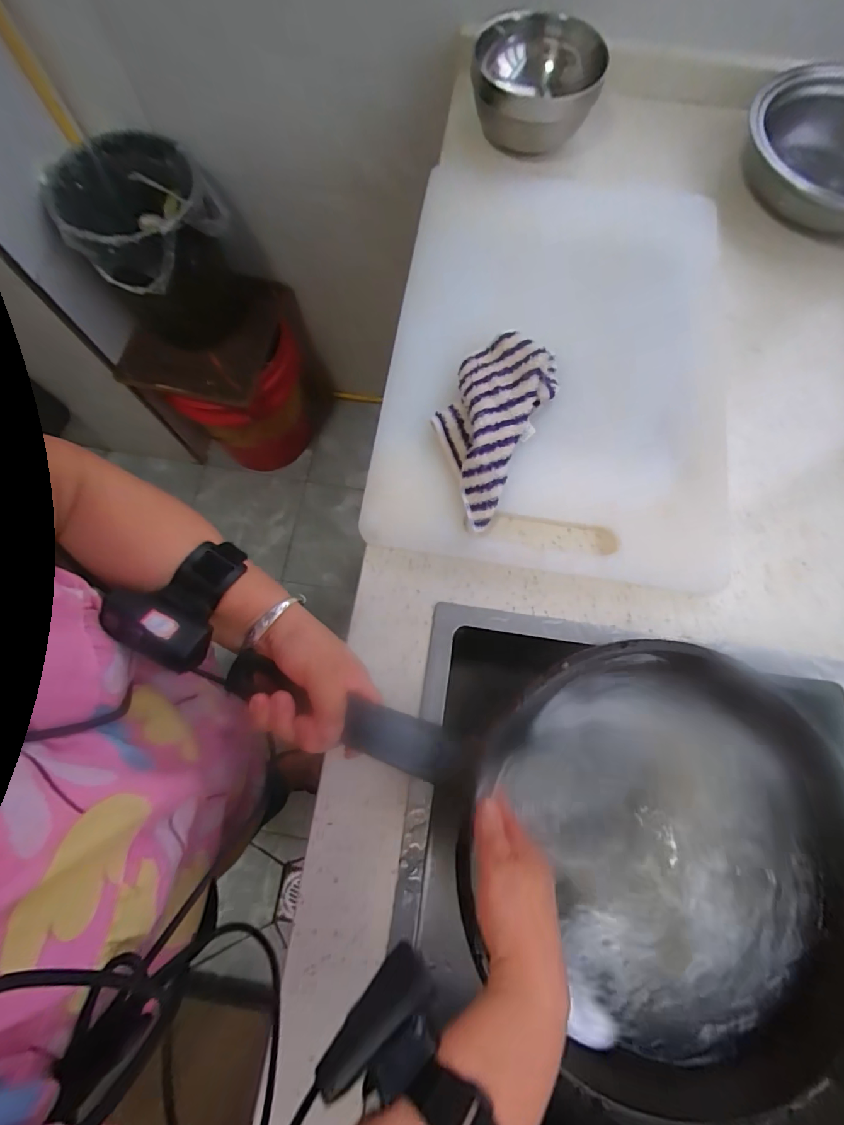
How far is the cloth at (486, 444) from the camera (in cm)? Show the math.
Endpoints: (552, 354), (467, 524)
Real span ~ 18.6 cm
Span in pixels = sqrt((552 - 467)**2 + (524 - 354)**2) = 190 px
Focal length ~ 450 px
Depth = focal length * real span / span in pixels = 450 * 18.6 / 190 = 44.1 cm
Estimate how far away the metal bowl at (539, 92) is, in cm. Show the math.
Endpoints: (539, 11), (539, 156)
Real span ~ 17.9 cm
Span in pixels = 156 - 11 = 145 px
Depth = focal length * real span / span in pixels = 450 * 17.9 / 145 = 55.6 cm
